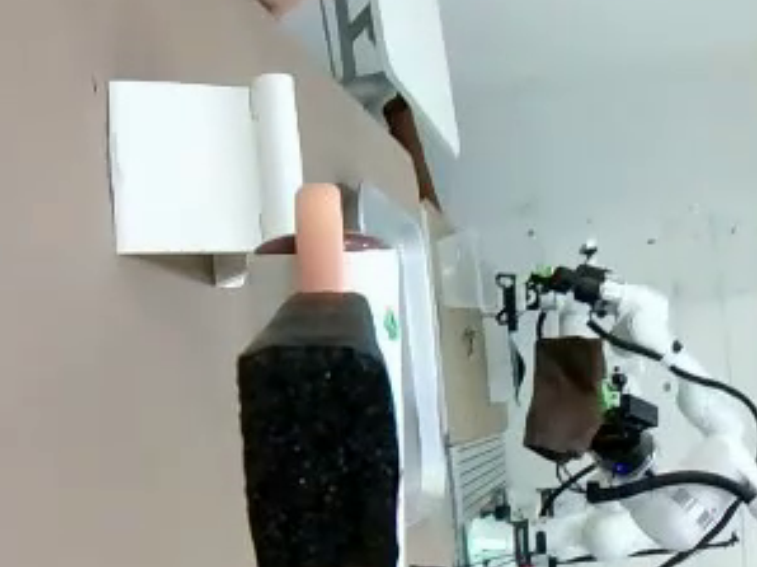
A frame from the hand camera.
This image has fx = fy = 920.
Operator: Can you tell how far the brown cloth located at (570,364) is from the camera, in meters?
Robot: 1.065 m, roughly.
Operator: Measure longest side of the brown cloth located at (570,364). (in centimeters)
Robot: My estimate is 14.6 cm.
